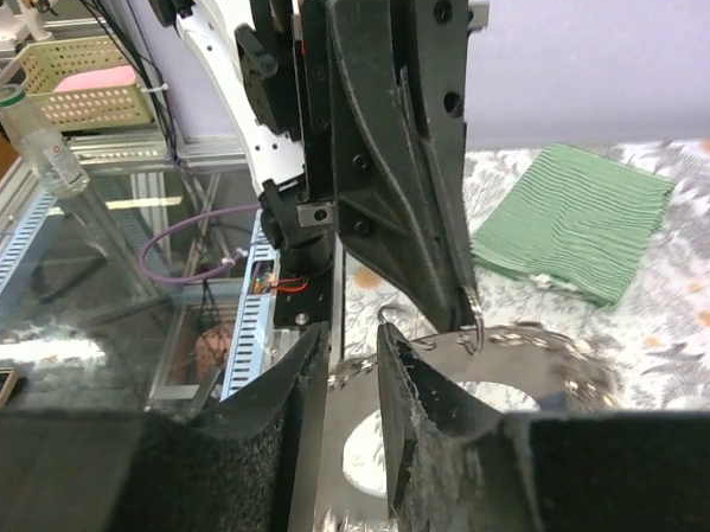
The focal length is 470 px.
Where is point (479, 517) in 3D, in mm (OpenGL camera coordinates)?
(11, -22, -40)

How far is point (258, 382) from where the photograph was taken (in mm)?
95

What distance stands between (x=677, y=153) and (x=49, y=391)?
92.7 centimetres

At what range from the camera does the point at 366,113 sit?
165mm

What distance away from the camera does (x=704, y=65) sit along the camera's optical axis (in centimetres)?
71.2

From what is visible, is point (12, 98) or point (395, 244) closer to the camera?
point (395, 244)

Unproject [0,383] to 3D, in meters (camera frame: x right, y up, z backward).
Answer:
(-0.401, -0.133, -0.518)

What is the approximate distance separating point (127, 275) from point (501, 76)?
0.63 meters

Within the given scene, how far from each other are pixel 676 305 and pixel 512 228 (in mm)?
210

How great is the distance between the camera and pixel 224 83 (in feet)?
1.54

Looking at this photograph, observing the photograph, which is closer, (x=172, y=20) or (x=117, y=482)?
(x=117, y=482)

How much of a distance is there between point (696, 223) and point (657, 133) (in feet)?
0.85

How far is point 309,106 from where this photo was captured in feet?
0.61

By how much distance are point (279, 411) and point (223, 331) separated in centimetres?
50.7

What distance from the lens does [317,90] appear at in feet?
0.60

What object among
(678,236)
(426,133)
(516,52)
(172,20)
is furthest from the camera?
(516,52)

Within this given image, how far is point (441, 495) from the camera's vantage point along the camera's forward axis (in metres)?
0.05

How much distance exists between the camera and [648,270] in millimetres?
573

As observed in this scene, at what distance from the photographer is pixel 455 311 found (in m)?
0.15

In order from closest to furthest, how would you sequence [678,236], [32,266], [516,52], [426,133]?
[426,133] → [678,236] → [32,266] → [516,52]

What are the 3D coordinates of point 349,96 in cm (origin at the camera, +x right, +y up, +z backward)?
(-0.2, 6.1, -16.8)

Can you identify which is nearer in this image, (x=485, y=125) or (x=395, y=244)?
(x=395, y=244)

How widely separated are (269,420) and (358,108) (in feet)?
0.41
